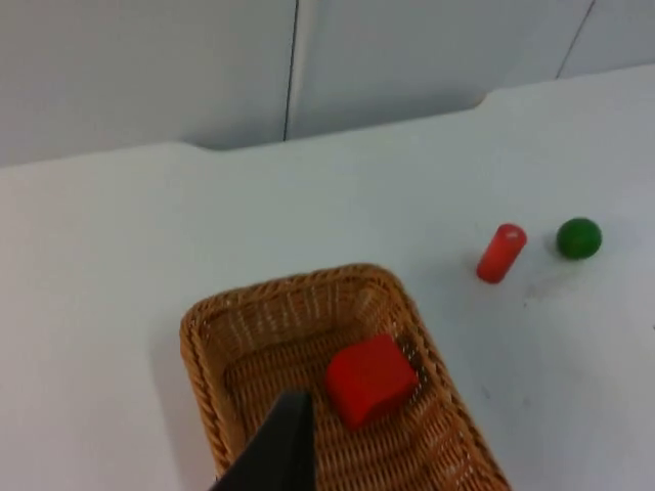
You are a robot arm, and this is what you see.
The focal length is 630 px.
If the red cube @ x=372, y=378 and the red cylinder @ x=504, y=250 were packed in a box in reverse order from how the photo shows them, which side would the red cube @ x=372, y=378 be on, left or right?
Answer: right
If the red cube @ x=372, y=378 and the green ball were packed in a box in reverse order from how the photo shows them, which side would the green ball be on, left or right?
Answer: left
Want the green ball farther from the image centre? Push it from which side, left or right?
Answer: left
If the photo were a map with north at the top, would the red cylinder @ x=504, y=250 be north of the red cube @ x=372, y=378?
Answer: yes
